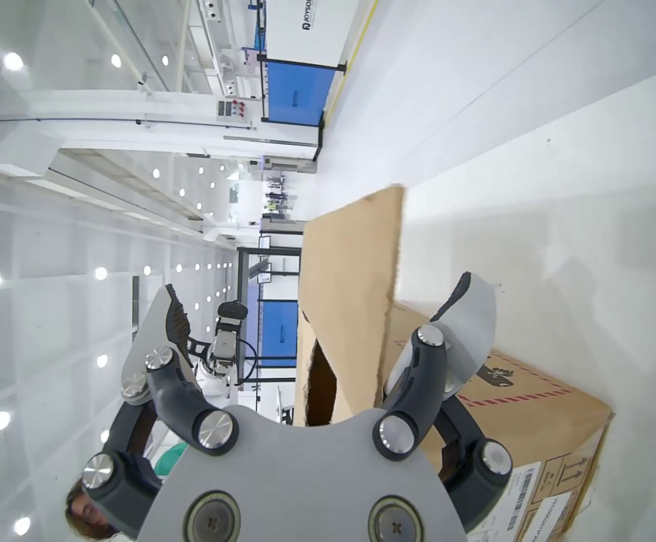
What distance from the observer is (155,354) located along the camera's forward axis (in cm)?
7.9

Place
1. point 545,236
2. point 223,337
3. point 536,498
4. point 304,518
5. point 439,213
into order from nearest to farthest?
point 304,518, point 536,498, point 545,236, point 439,213, point 223,337

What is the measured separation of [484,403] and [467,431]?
8.3 centimetres

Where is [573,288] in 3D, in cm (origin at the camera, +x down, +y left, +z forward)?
(1.5, -17.6, 15.2)

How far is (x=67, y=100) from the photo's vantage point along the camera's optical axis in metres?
2.751

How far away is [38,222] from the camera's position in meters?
2.828

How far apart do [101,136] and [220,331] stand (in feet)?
13.835

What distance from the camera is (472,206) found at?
0.243 metres

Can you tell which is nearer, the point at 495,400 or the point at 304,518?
the point at 304,518

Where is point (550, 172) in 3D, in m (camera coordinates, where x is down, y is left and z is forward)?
(-0.069, -0.173, 0.165)

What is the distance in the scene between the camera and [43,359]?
276.0 cm

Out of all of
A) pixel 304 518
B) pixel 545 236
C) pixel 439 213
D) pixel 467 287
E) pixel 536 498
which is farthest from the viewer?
pixel 439 213

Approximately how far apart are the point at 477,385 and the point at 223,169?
6.189 meters

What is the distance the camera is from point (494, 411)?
129 millimetres

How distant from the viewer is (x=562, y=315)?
6.23 inches

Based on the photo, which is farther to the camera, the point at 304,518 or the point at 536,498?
the point at 536,498

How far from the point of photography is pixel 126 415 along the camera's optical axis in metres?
0.073

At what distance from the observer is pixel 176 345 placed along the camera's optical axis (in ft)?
0.288

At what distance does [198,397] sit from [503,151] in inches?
10.90

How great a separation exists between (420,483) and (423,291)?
30.3 cm

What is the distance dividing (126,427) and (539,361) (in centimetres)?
25.0

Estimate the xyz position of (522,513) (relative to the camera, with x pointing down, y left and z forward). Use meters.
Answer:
(0.139, -0.119, 0.120)

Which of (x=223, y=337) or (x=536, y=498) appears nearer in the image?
(x=536, y=498)
